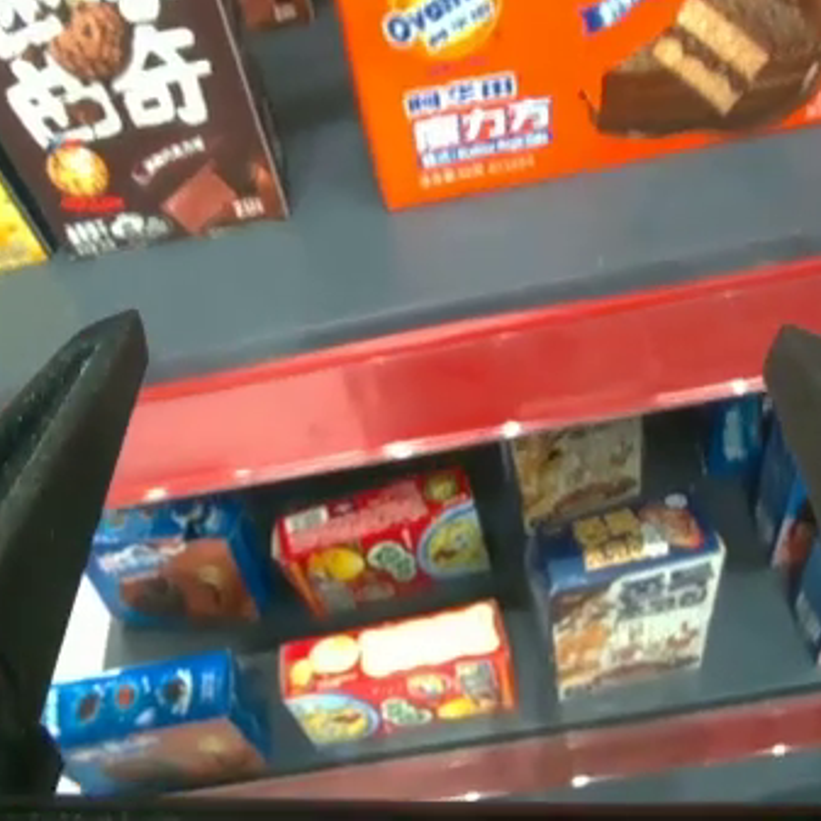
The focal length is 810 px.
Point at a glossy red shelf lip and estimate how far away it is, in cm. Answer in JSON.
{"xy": [444, 386], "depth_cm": 26.7}
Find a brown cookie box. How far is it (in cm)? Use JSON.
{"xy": [86, 40], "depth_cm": 25.5}
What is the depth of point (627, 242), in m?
0.272
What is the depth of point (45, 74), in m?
0.262
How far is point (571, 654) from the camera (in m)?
0.541
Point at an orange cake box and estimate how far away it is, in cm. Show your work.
Pixel: (410, 673)
Endpoints: (287, 699), (508, 653)
Apparent size = sqrt((508 - 287)**2 + (699 - 653)**2) = 226 px
True size ~ 15.2 cm
Depth = focal length * true size / apparent size = 810 * 15.2 / 226 = 54.5 cm
